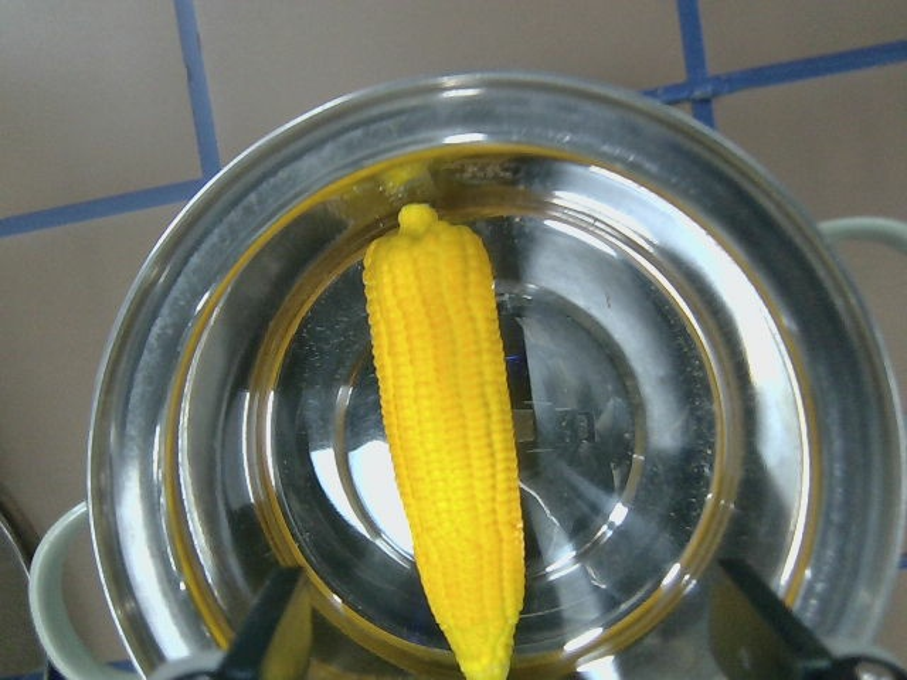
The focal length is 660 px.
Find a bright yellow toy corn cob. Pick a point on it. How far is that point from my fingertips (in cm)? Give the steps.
Where the fingertips would meet: pixel (504, 577), depth ≈ 16.0 cm
Bright yellow toy corn cob: pixel (430, 282), depth ≈ 22.8 cm
Ahead = object depth − fingertip depth = 22.8 − 16.0 = 6.8 cm
Right of the fingertips ≈ -2.1 cm
Down from the fingertips ≈ -7.7 cm
Distance = √(ahead² + right² + down²) = √(6.8² + (-2.1)² + (-7.7)²) = 10.5 cm
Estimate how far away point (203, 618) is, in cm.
20.1
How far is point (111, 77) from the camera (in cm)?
32.7
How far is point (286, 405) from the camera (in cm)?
27.1
